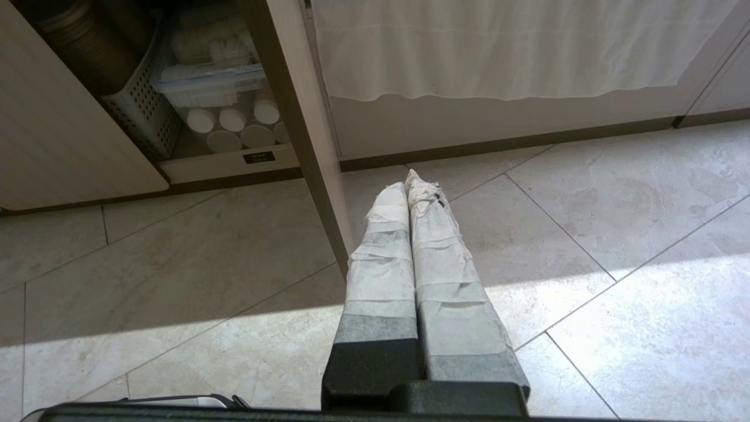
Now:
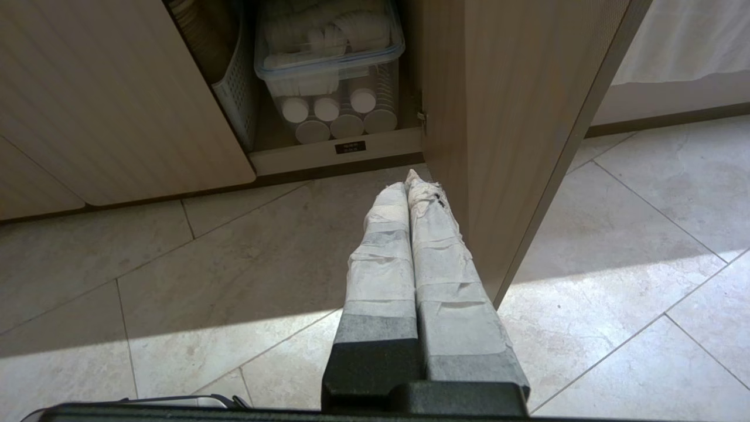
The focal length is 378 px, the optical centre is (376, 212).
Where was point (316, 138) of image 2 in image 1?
[228, 147]
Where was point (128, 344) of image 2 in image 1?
[23, 349]
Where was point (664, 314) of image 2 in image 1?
[545, 332]
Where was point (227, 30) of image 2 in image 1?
[137, 41]
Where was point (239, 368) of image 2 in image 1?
[125, 375]
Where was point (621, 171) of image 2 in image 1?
[531, 185]
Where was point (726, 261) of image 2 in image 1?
[615, 279]
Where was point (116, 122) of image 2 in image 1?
[10, 130]
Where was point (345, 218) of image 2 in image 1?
[253, 227]
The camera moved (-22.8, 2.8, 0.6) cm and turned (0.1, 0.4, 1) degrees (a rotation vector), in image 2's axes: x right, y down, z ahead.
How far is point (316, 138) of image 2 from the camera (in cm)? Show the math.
In image 1: (228, 147)
Lens distortion: small
With the camera's turn undone = (228, 147) rotated by (-0.1, -0.4, -1) degrees = (224, 150)
Parallax in x = 224 - 316 = -92 px
Pixels from centre = 224 - 376 = -152 px
Depth = (focal length · move right - pixels from centre · move ahead) / parallax = (378 · (-22.8) - (-152) · 0.6) / (-92) = (-8618.4 - (-91.2)) / (-92) = -8527.2 / (-92) = 92.7 cm
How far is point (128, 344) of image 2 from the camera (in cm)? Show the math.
In image 1: (23, 349)
Lens distortion: small
With the camera's turn undone = (23, 349) rotated by (-0.1, -0.4, -1) degrees = (20, 357)
Parallax in x = 20 - 128 = -108 px
Pixels from centre = 20 - 376 = -356 px
Depth = (focal length · move right - pixels from centre · move ahead) / parallax = (378 · (-22.8) - (-356) · 0.6) / (-108) = (-8618.4 - (-213.6)) / (-108) = -8404.8 / (-108) = 77.8 cm
